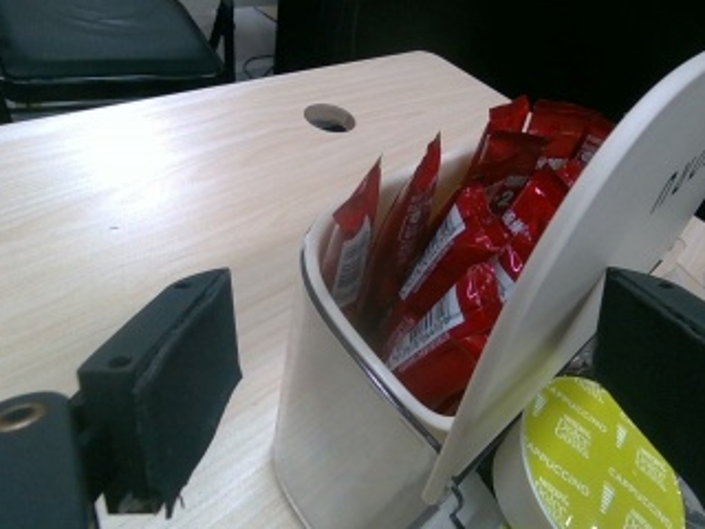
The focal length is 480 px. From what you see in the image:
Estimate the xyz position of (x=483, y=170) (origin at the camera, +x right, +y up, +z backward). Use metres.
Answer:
(0.044, 0.031, -0.158)

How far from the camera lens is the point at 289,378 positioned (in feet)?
0.54

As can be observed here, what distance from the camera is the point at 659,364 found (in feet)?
0.23

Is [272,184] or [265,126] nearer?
[272,184]

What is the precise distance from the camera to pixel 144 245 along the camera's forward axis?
0.30 meters

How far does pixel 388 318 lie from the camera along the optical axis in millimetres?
159

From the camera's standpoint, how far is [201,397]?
8.2cm

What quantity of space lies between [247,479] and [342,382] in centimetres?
12.2

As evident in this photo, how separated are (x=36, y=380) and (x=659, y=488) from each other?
254 millimetres

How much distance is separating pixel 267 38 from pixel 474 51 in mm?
1040

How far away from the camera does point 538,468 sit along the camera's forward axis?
12.3 centimetres

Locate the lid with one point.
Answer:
[615, 221]

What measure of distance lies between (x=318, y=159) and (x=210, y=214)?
4.41 inches

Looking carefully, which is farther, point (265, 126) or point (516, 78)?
point (516, 78)

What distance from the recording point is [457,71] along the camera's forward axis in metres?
0.59

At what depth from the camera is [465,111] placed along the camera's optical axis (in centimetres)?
52.3

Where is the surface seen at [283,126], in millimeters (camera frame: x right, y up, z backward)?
(-60, 121, -421)

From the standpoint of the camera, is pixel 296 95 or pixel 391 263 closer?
pixel 391 263
